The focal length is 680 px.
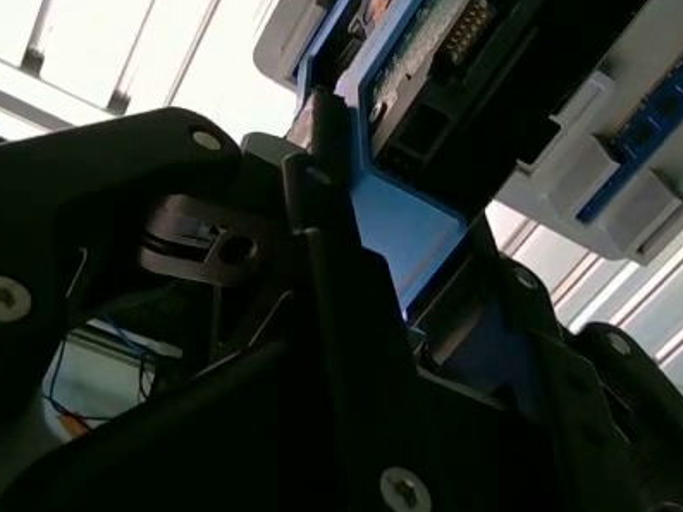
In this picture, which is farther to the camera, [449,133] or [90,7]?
[90,7]

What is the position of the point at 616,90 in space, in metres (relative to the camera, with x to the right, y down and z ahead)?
(0.117, -0.070, 0.286)

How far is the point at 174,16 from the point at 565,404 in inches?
9.52

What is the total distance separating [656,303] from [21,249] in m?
0.351

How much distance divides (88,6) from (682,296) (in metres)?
0.322

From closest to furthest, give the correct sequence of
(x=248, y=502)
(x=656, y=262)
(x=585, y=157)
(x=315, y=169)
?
(x=248, y=502) < (x=315, y=169) < (x=585, y=157) < (x=656, y=262)

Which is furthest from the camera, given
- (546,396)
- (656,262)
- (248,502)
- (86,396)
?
(86,396)

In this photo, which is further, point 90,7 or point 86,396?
point 86,396

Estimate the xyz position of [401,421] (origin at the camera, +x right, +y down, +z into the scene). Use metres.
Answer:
(0.007, 0.018, 0.076)

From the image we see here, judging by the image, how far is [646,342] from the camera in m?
0.378

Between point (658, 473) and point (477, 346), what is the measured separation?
0.110 ft

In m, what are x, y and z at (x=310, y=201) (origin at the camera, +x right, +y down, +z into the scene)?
(-0.005, -0.009, 0.111)

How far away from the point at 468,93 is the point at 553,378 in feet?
0.185

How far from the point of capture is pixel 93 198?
0.092m

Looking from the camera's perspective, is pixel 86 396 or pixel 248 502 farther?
pixel 86 396

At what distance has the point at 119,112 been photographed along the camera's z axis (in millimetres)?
303

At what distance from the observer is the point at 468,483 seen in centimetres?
8.1

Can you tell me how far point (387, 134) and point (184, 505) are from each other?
87 mm

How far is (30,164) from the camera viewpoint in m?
0.091

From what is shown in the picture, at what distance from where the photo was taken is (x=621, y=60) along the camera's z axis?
279 mm

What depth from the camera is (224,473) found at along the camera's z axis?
70 mm

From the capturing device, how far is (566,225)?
0.325m

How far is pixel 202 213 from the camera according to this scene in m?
0.108
